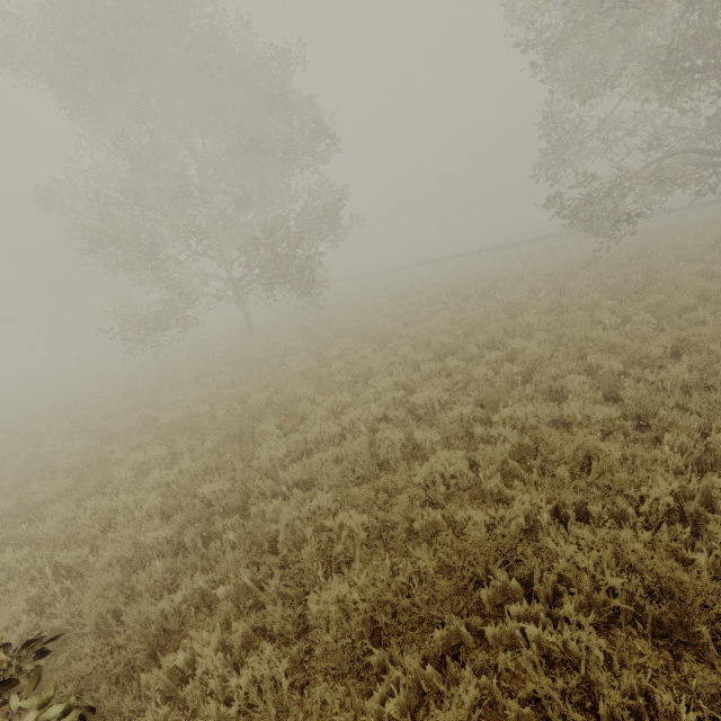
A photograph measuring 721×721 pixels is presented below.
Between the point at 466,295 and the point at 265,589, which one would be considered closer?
the point at 265,589

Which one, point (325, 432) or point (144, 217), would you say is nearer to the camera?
point (325, 432)

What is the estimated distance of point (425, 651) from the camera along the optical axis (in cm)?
326

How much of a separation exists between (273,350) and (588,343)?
1149 centimetres

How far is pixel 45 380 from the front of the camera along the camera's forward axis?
70.2ft

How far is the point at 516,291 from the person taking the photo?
1437cm

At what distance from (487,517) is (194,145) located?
21368 millimetres

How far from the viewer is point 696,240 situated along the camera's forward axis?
15703 millimetres

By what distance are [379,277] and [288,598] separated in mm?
31385

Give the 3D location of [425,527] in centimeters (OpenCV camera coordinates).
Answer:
(86, 221, 477)

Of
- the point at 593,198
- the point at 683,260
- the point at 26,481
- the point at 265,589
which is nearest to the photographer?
the point at 265,589

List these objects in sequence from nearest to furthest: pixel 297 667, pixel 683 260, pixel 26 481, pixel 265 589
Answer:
pixel 297 667 < pixel 265 589 < pixel 26 481 < pixel 683 260

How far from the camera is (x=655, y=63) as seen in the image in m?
11.8

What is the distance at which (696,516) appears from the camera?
4078mm

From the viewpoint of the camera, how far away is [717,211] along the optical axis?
22.3m

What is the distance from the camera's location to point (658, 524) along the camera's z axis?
13.4ft

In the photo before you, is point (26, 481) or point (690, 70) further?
point (690, 70)

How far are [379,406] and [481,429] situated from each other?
2.52 m

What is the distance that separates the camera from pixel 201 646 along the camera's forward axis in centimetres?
384
